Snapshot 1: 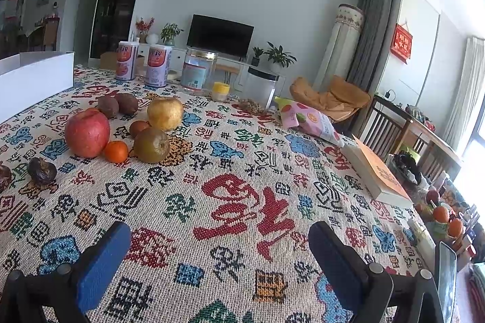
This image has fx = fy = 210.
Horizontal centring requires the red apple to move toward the right.
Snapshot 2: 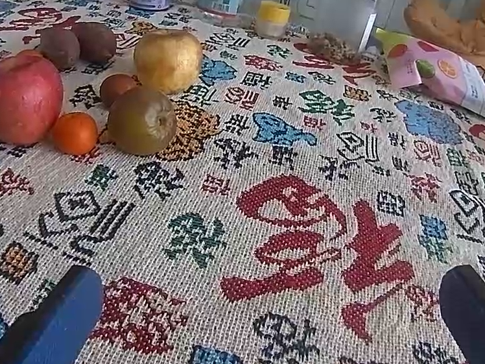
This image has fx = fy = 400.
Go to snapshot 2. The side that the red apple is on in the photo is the left.
